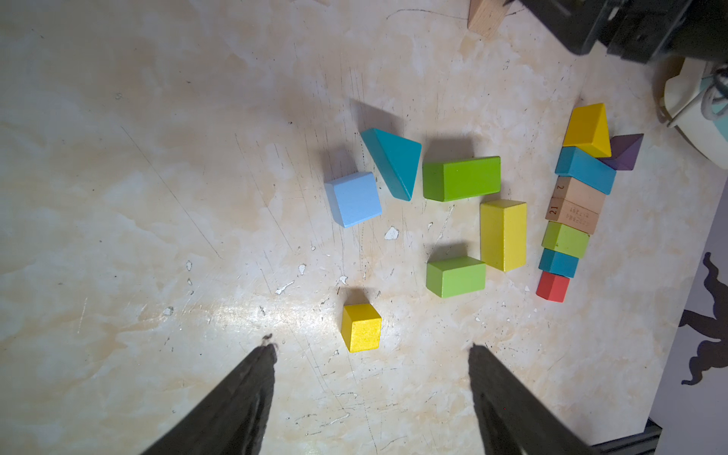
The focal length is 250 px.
For this image, is the spot at (x=363, y=423) less than 19 centimetres away from the camera? No.
Give me the depth of the spot at (x=552, y=89). A rough figure will do. Somewhere near 27 centimetres.
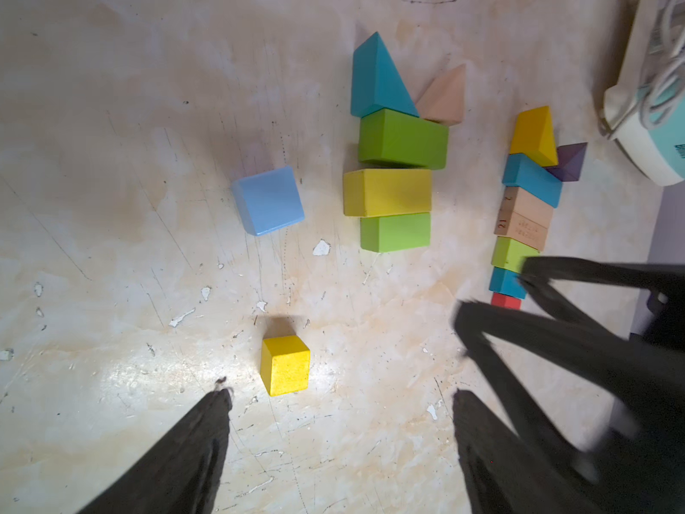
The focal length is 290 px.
For this image, is the spot at (x=8, y=159) less than 30 centimetres away from the camera? Yes.
Give me the depth of the spot at (x=426, y=103). A rough figure will do. Somewhere near 22 centimetres.
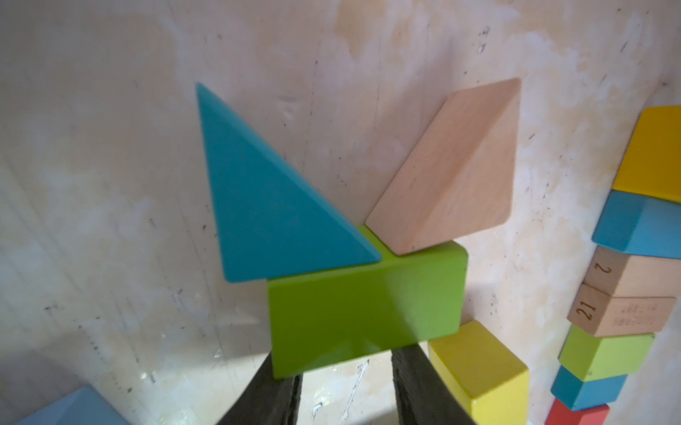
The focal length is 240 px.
For this image, is the spot at (x=586, y=253) less than 6 centimetres away from the camera? No.
Give me the depth of the spot at (x=497, y=377). A rough figure will do. Somewhere near 10 centimetres.
